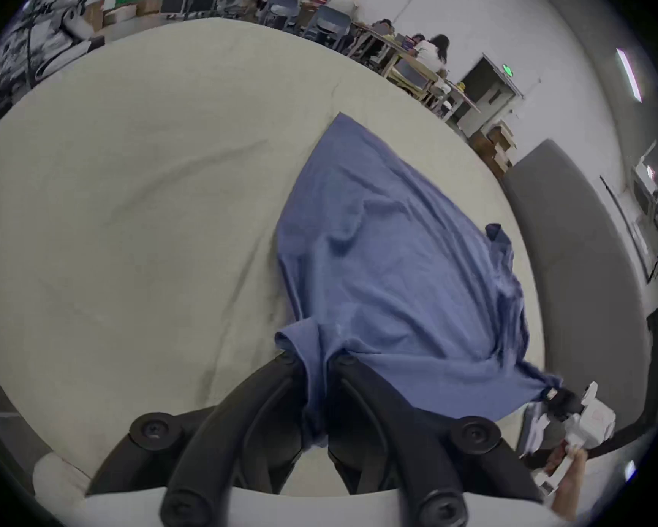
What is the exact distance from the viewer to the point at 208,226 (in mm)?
177

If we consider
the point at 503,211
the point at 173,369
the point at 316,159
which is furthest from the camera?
the point at 503,211

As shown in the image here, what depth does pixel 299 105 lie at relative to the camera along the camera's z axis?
32.2 cm

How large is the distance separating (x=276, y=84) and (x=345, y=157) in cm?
24.8

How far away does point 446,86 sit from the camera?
7.334 feet

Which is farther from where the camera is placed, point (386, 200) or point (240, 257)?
point (386, 200)

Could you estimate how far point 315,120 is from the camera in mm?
319

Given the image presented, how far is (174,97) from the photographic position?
0.208 metres

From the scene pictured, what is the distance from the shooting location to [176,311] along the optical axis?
14.1 cm

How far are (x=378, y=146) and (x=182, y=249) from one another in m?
0.339

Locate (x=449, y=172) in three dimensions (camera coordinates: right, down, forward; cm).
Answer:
(35.7, -26.2, 53.4)

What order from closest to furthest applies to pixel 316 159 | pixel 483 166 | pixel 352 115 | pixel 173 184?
pixel 173 184
pixel 316 159
pixel 352 115
pixel 483 166

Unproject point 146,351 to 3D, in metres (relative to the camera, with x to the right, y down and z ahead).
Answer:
(-0.139, 0.071, 0.118)

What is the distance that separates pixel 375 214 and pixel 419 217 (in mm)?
132

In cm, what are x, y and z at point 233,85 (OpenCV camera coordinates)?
(-16.8, -31.9, 27.2)

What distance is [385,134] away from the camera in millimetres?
423

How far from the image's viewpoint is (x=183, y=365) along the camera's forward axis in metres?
0.130

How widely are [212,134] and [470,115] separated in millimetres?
7458

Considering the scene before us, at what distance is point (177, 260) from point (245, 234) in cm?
6.7

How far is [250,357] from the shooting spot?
156 mm

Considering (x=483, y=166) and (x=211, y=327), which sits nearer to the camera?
(x=211, y=327)

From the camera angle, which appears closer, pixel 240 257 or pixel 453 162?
pixel 240 257

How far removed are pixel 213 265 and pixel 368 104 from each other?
1.866 ft
